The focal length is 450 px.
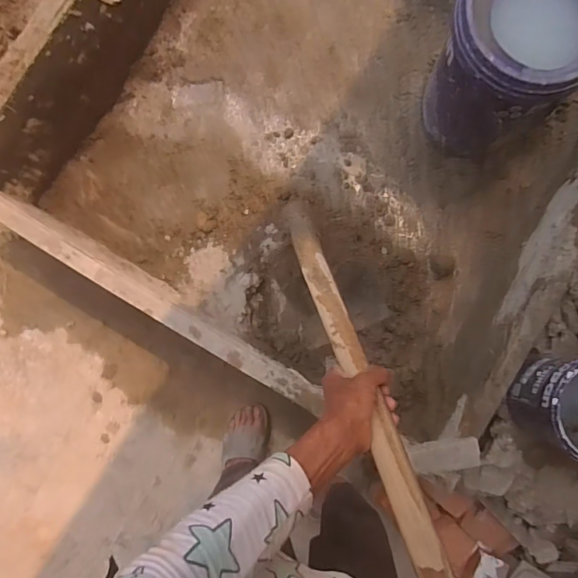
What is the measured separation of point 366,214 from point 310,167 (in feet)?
0.64

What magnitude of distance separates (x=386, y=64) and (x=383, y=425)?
1.09m

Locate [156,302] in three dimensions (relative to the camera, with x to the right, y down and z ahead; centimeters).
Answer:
(-26.0, 3.0, 88.9)

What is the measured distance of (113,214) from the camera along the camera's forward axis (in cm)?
119.2

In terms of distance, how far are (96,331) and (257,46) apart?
2.810ft

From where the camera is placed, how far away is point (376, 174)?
1236 mm

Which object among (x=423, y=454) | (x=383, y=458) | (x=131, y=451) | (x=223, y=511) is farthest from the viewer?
(x=131, y=451)

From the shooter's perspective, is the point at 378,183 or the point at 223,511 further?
the point at 378,183

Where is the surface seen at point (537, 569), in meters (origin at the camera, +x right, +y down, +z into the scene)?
(0.590, 0.666, 0.984)

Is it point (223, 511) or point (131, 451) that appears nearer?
point (223, 511)

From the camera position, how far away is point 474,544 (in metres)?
1.01

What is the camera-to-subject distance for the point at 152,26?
120.6 cm

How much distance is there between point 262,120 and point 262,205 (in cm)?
22.6

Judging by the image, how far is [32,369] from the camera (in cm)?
115.5

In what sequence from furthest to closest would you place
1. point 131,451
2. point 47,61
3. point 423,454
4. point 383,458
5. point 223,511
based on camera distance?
point 131,451 → point 47,61 → point 423,454 → point 383,458 → point 223,511

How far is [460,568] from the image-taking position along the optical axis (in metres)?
1.00

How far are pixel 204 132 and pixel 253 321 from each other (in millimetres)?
538

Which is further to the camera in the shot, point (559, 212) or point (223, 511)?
point (559, 212)

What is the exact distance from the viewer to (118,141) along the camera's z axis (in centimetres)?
121.8

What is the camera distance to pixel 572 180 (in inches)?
42.66

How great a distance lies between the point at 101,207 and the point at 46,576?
962 millimetres

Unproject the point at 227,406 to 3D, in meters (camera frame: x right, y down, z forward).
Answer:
(-0.162, 0.315, 1.161)

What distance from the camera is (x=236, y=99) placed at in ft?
4.07
